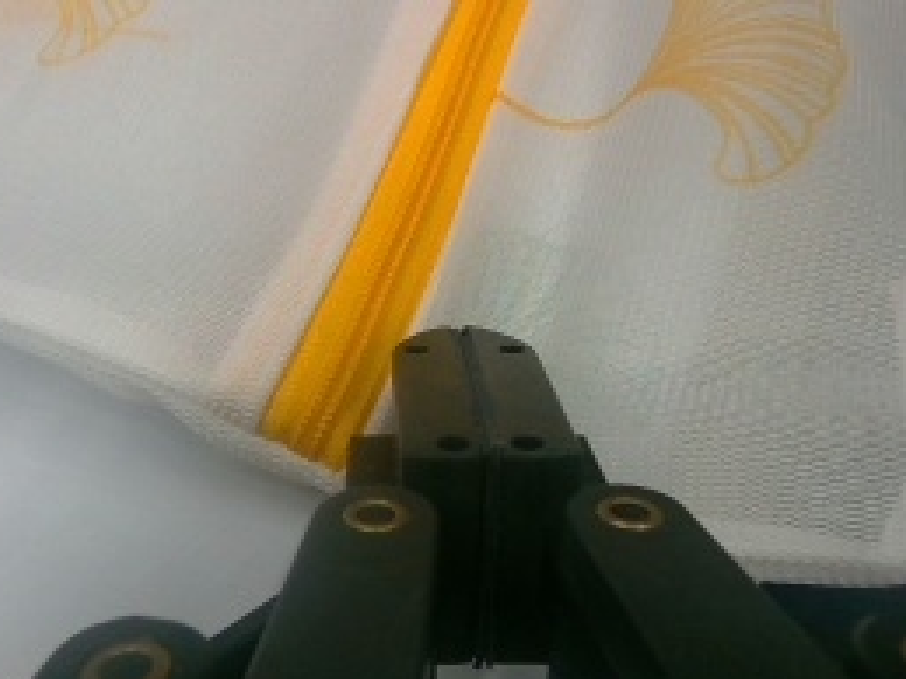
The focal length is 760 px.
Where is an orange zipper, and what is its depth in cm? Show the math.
Pixel: (397, 225)
Endpoints: (368, 207), (441, 241)
Size in pixels = sqrt((441 - 368)^2 + (241 - 207)^2) = 81 px
Real size: about 1.3 cm
Depth = focal length * real size / size in pixels = 760 * 1.3 / 81 = 12.2 cm
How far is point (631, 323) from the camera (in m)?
0.105
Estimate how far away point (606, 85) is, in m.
0.136
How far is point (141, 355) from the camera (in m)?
0.110
